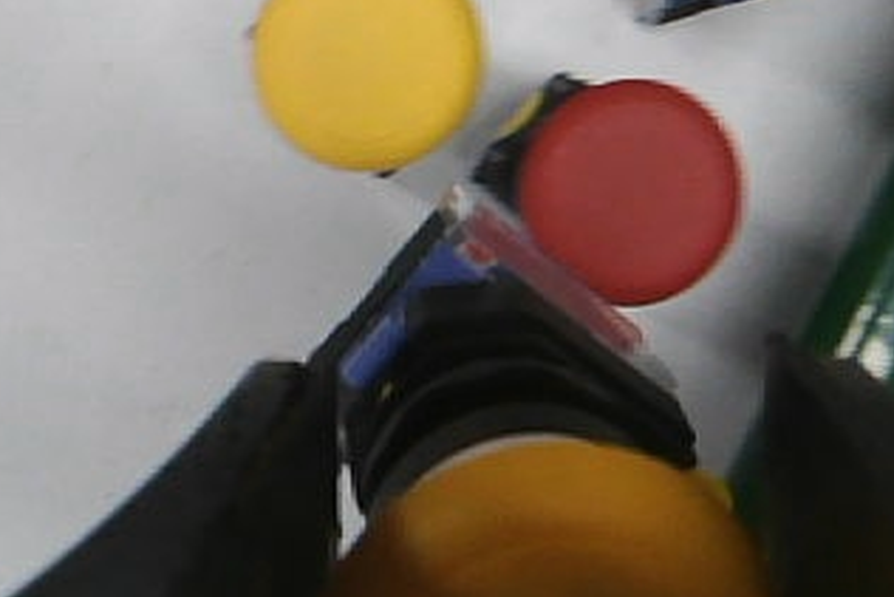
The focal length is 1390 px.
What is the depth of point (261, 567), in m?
0.094
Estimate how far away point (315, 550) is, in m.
0.114
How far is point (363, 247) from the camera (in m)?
0.304
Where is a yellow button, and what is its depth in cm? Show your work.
Pixel: (369, 29)
Opposite edges: (256, 53), (479, 53)
Apparent size = 479 - 256 = 223 px
Real size ~ 3.6 cm
Depth = focal length * real size / apparent size = 1390 * 3.6 / 223 = 22.4 cm
